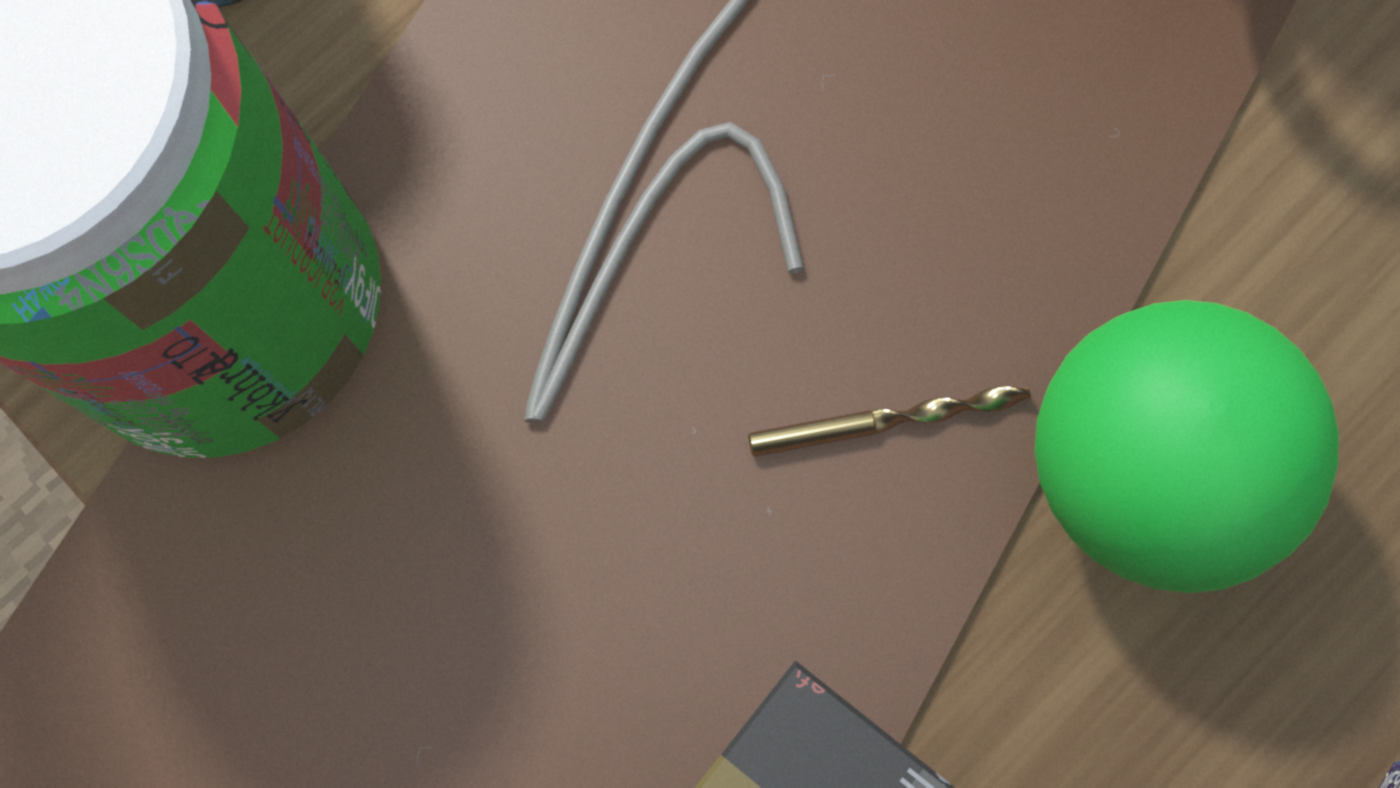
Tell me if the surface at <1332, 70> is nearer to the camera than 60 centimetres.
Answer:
yes
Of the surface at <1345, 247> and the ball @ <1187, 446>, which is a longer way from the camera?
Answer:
the surface at <1345, 247>
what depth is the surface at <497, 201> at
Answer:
44.0 centimetres
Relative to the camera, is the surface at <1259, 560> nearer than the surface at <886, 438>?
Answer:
yes
